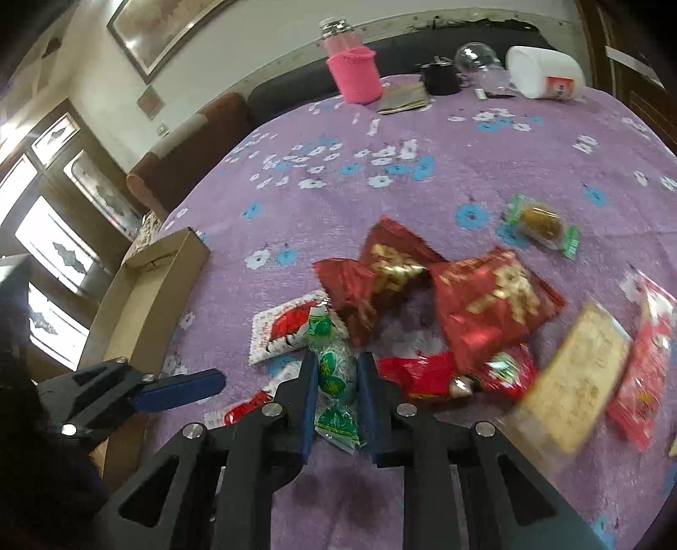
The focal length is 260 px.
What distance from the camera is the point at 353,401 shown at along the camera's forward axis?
108 mm

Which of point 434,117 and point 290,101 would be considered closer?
point 434,117

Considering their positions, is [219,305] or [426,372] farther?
[219,305]

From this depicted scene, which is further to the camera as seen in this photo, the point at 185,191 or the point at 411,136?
the point at 185,191

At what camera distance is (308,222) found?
21.6cm

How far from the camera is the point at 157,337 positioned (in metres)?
0.196

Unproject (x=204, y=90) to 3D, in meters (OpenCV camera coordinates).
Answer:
(-0.992, -1.540, 1.338)

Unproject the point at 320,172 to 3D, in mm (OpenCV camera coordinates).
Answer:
(-16, -130, 260)

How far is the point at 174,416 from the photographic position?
159 mm

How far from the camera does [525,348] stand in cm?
8.5

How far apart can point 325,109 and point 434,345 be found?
1.631 ft

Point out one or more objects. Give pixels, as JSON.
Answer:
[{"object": "beige bar", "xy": [571, 376]}, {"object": "green-and-clear candy", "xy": [334, 372]}]

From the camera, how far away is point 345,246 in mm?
181

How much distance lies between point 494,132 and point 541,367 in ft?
0.778

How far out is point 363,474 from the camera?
0.097m

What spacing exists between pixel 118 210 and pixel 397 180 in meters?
3.380

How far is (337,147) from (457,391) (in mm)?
302

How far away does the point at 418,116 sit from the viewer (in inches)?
10.55
